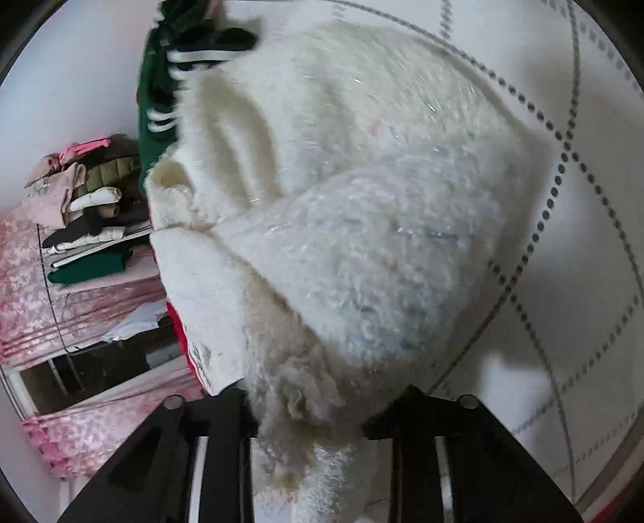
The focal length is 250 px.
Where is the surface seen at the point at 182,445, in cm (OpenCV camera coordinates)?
(-3.9, 4.8, 4.9)

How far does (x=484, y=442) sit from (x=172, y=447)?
0.083 meters

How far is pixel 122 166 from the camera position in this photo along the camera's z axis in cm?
102.6

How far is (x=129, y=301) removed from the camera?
149.2cm

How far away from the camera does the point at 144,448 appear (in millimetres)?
42

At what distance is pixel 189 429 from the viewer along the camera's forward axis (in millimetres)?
59

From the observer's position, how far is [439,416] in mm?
62

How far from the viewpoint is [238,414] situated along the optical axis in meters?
0.063

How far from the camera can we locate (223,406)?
2.62 inches

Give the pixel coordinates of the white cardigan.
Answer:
(362, 225)

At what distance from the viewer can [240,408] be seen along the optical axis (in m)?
0.067

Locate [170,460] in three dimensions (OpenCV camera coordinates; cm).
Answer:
(-3.7, 4.6, 4.0)
